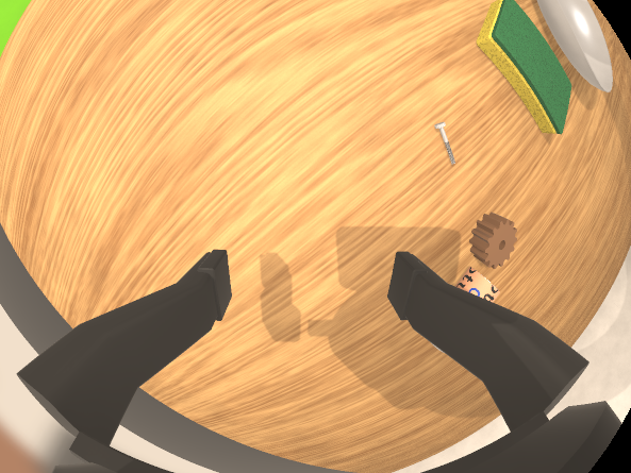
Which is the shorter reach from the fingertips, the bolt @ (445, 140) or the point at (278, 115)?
the point at (278, 115)

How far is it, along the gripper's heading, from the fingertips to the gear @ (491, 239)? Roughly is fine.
3cm

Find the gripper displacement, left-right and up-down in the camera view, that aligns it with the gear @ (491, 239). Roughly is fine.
12cm to the right, then 1cm up

